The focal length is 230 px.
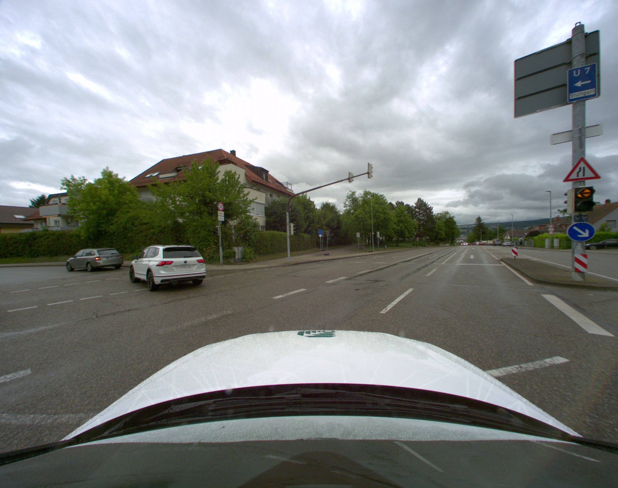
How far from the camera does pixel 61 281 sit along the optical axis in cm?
1094

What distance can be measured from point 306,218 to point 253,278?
85.0 feet

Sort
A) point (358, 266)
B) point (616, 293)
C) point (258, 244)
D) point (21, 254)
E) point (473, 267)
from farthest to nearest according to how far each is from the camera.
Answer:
point (21, 254), point (258, 244), point (358, 266), point (473, 267), point (616, 293)

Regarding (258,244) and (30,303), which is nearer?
(30,303)

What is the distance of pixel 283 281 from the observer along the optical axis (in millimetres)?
9574

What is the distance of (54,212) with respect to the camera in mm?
30996

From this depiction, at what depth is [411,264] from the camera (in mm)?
15146

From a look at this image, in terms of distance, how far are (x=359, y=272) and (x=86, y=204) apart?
26458mm

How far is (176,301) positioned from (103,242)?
24.1 m

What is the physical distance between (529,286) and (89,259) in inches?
868

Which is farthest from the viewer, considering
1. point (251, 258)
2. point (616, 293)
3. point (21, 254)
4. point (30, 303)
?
point (21, 254)

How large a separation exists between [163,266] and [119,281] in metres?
4.72

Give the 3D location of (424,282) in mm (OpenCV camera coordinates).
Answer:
(3962, 1416, 8266)

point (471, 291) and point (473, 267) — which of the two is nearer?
point (471, 291)

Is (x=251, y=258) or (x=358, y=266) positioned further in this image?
(x=251, y=258)

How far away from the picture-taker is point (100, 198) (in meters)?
23.3

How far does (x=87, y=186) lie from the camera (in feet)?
72.4

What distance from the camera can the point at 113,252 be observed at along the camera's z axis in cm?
1501

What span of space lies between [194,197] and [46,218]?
33.5 metres

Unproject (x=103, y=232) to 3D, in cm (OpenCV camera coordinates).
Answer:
(-2120, -101, 2339)

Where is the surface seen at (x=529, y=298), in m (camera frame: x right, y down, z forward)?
(5.38, 1.37, 5.77)

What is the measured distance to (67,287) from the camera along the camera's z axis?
929 centimetres

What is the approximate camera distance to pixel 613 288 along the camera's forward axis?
6.53 m
